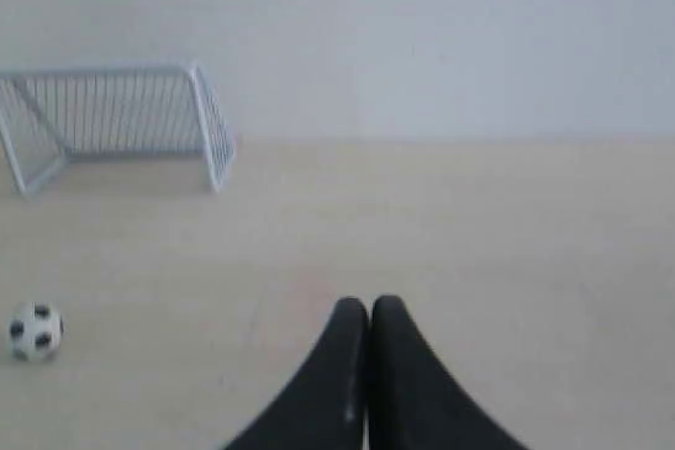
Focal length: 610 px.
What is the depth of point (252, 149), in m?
0.700
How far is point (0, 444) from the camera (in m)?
0.355
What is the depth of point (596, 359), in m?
0.391
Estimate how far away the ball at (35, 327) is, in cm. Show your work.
True span ≈ 3.8 cm
Endpoints: (35, 303), (35, 360)
Apparent span = 360 − 303 = 57 px
Depth = focal length × true span / apparent span = 610 × 3.8 / 57 = 40.7 cm
